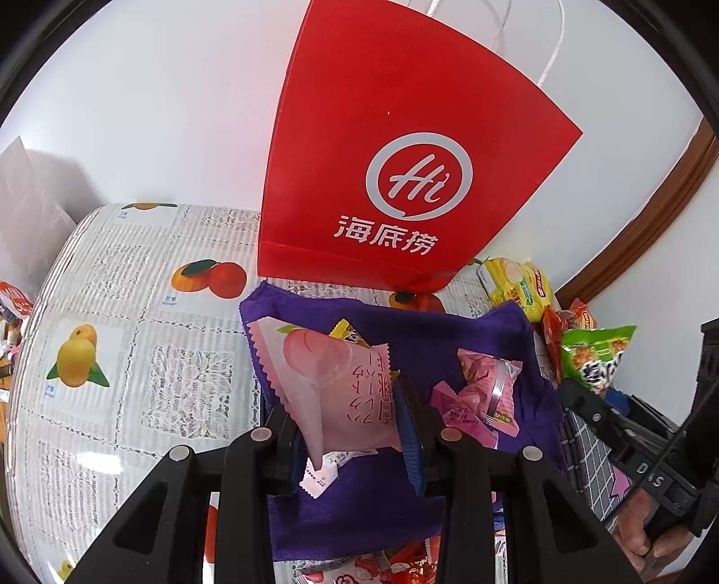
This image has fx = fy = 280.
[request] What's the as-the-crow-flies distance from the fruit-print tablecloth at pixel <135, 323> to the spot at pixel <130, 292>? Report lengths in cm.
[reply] About 4.0 cm.
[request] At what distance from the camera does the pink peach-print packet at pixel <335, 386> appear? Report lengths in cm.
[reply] About 9.8 cm.
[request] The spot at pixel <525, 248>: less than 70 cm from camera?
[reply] Yep.
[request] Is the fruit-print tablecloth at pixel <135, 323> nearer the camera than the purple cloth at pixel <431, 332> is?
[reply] Yep.
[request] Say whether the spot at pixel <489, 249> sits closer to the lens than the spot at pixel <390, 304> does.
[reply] Nope.
